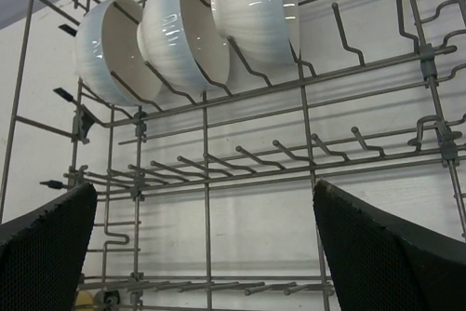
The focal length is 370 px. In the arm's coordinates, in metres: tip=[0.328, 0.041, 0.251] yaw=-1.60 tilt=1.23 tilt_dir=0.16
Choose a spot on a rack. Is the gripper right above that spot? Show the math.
Rack: pixel (317, 156)
Going straight down, the gripper lands at: (325, 221)
Error right in the image ≈ -0.001 m
Error up in the image ≈ 0.063 m
Image right, in the arm's axes = (cos(yaw), sin(yaw)) = (cos(-1.60), sin(-1.60)) = (-0.029, -1.000)
Image up, in the arm's axes = (-sin(yaw), cos(yaw)) = (1.000, -0.029)
Move = error right * image right + error up * image up = -0.001 * (-0.029, -1.000) + 0.063 * (1.000, -0.029) = (0.063, -0.001) m
Target = tip + move = (0.328, 0.041) + (0.063, -0.001) = (0.391, 0.040) m
Distance to move = sqrt(0.063^2 + (-0.001)^2) = 0.063 m
Lined up (within 0.02 m)? 0.063 >= 0.02, so no
